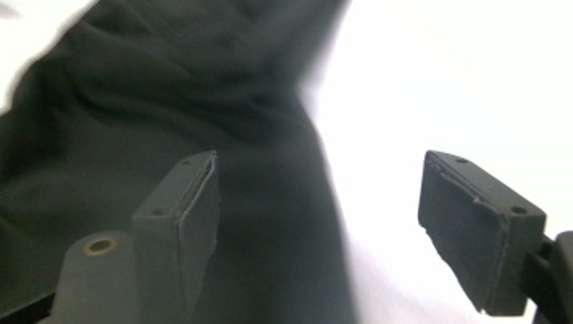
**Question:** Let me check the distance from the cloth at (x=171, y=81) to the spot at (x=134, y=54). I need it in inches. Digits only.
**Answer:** 1.5

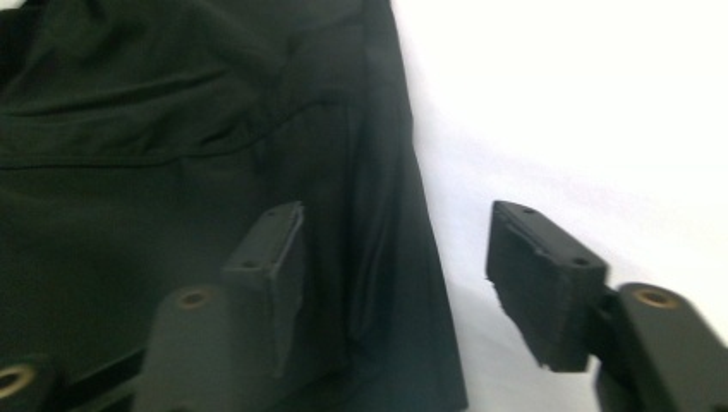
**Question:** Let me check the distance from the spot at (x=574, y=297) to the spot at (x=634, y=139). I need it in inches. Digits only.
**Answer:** 5.5

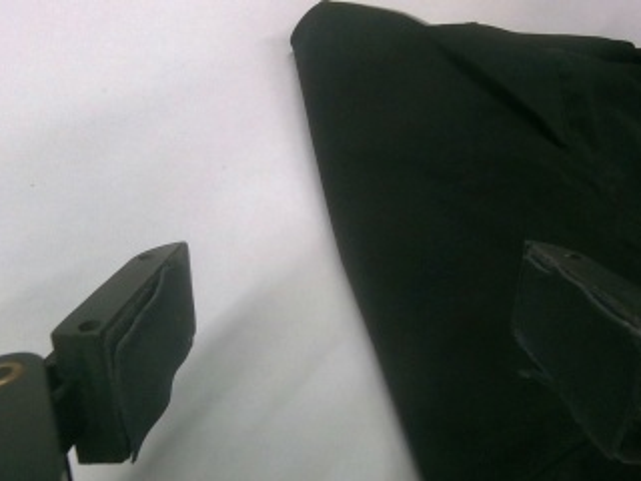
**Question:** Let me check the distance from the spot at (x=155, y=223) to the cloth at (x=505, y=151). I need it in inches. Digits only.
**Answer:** 6.5

